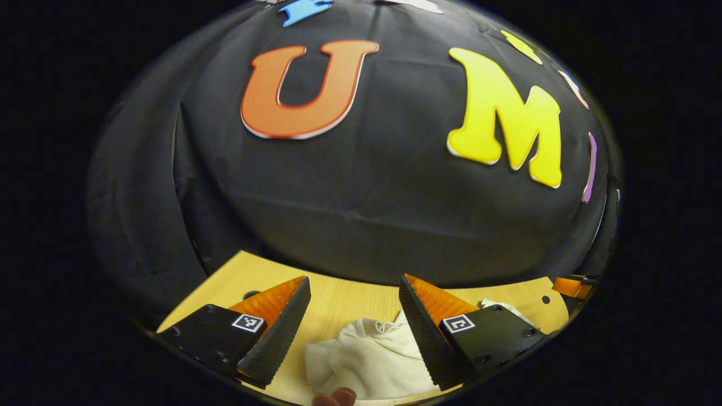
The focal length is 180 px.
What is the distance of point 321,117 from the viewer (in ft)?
0.885

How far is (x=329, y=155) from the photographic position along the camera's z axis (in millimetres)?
292

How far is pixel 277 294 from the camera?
0.336 ft

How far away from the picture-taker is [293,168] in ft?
0.995

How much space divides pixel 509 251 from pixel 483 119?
1.149ft

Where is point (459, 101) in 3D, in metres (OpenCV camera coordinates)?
(0.177, -0.214, 0.231)

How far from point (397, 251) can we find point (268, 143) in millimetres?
346

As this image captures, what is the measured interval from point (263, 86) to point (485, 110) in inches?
17.08

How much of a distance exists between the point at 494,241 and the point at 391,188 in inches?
10.85

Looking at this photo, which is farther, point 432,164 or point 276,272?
point 276,272

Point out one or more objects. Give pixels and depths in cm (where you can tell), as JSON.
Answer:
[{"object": "wooden table", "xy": [350, 299], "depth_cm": 33.2}, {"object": "cream garment", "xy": [373, 358]}]

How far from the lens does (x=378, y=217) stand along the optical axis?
12.65 inches

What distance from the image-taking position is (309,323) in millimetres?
255

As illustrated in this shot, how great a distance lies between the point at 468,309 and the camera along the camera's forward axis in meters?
0.077

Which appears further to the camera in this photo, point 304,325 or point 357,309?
point 357,309

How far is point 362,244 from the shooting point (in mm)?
344

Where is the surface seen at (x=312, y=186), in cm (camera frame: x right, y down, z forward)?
(-8.4, -4.2, 31.2)

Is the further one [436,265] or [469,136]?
[436,265]
